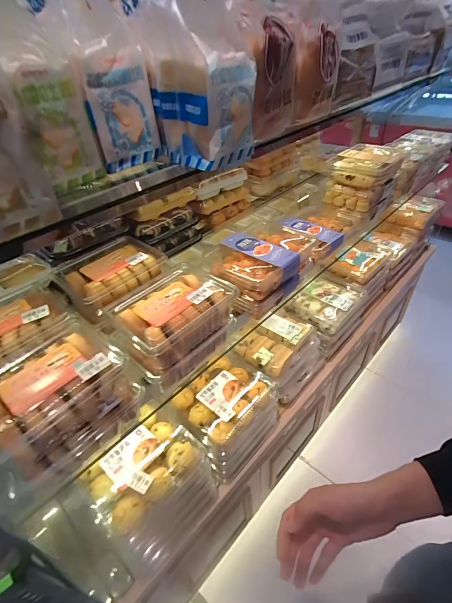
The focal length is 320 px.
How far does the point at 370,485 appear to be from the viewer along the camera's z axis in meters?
0.334

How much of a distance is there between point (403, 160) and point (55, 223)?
34.15 inches

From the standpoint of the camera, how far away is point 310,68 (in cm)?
61.2

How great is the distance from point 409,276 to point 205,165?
1.202 m

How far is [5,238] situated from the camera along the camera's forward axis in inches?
13.93

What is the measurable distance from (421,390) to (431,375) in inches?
4.58

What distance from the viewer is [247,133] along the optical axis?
511 millimetres

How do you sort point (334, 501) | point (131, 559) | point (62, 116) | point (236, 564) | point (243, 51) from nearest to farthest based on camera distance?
point (334, 501)
point (62, 116)
point (243, 51)
point (131, 559)
point (236, 564)

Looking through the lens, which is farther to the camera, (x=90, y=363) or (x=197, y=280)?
(x=197, y=280)

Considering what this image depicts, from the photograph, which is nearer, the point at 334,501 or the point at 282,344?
the point at 334,501

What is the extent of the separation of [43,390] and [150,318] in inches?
6.81

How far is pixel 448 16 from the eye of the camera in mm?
916

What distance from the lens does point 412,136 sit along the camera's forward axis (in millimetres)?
1187

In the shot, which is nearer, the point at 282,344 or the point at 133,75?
the point at 133,75

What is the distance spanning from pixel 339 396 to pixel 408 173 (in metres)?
0.978

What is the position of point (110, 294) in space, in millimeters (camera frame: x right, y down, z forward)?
(-212, -12, 587)

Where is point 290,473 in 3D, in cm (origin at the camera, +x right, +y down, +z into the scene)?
(25.9, 68.6, 127.8)

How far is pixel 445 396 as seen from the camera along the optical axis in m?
1.735

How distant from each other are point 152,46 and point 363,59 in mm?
562

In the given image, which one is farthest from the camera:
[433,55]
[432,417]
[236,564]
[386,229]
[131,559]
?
[432,417]

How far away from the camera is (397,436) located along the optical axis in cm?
161.7

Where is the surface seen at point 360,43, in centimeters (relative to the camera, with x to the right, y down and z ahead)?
(31.0, -59.3, 73.7)

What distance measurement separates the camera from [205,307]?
521mm
